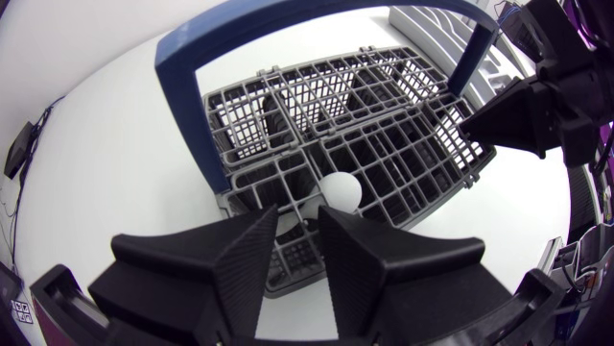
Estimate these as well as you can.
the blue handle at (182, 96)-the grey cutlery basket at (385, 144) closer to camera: the blue handle
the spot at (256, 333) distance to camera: 6.6 inches
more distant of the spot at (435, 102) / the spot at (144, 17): the spot at (144, 17)
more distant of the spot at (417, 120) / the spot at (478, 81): the spot at (478, 81)
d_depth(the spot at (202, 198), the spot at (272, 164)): 3.9 inches
